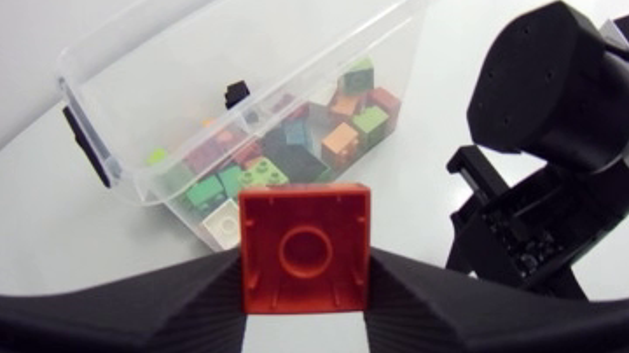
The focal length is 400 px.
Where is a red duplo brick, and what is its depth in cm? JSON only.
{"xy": [306, 249], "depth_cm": 9.6}
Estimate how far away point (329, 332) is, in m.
0.289
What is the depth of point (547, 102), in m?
0.125
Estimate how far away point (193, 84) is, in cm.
36.8
